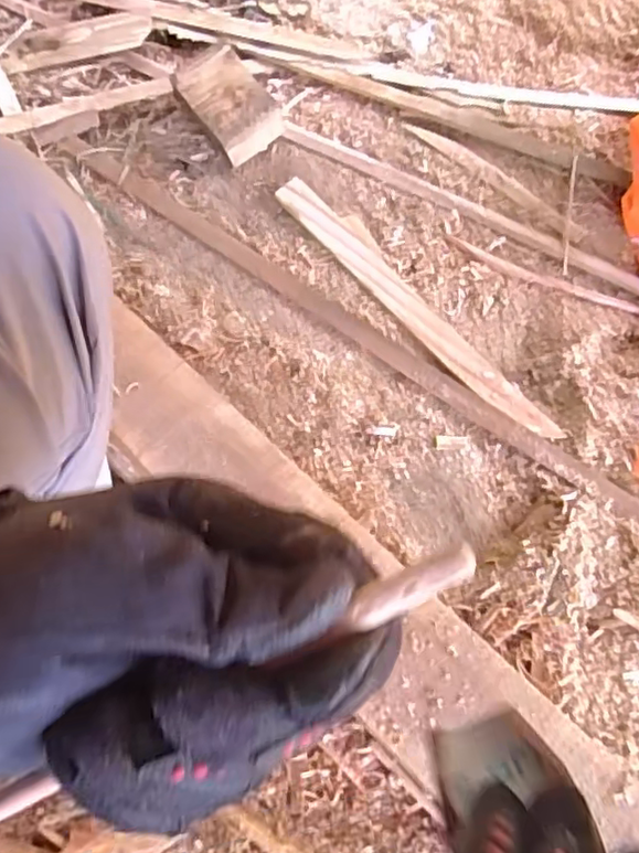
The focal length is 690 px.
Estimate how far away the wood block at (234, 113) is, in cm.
81.8
